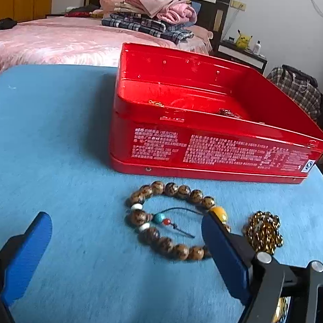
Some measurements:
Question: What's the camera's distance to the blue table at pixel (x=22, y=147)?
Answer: 17.3 cm

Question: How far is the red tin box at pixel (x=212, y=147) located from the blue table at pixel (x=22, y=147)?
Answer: 17.4 cm

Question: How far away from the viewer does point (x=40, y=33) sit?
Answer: 82.7 cm

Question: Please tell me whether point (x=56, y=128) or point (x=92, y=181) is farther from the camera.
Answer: Point (x=56, y=128)

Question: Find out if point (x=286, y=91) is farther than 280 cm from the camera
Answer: Nope

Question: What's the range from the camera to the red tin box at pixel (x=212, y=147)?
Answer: 16.9 cm

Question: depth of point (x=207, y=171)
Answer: 18.7 cm

